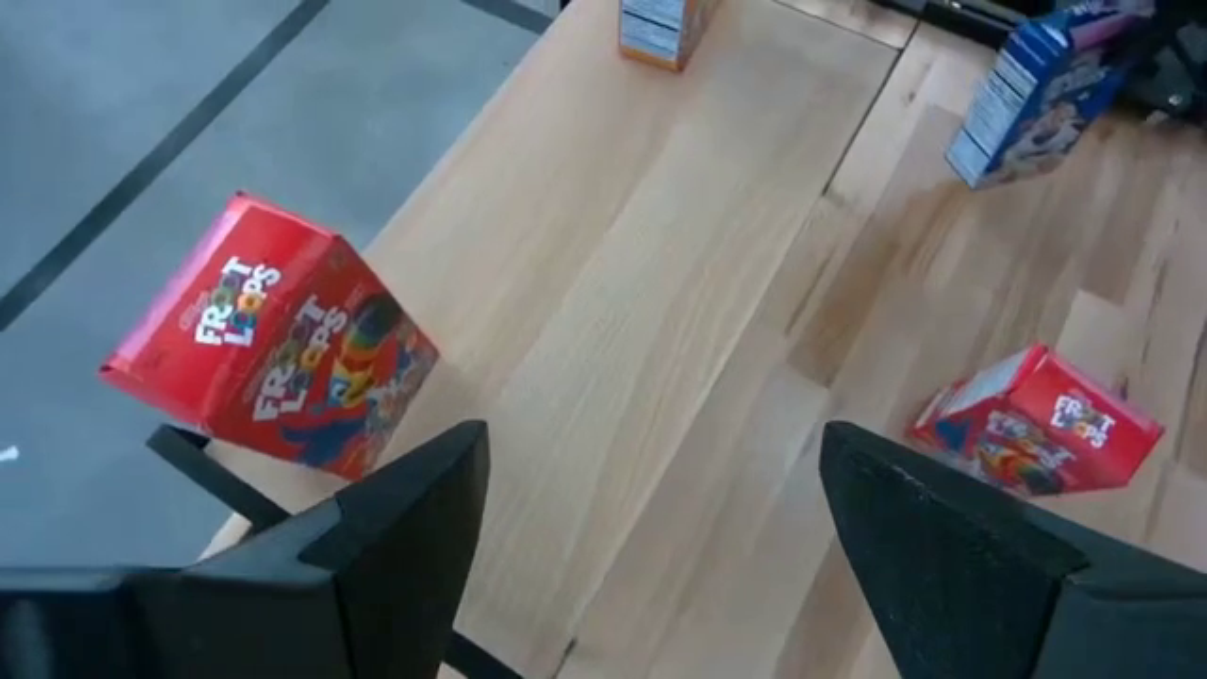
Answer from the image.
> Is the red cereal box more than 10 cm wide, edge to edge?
no
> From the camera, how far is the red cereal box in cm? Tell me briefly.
That's 19.6 cm.
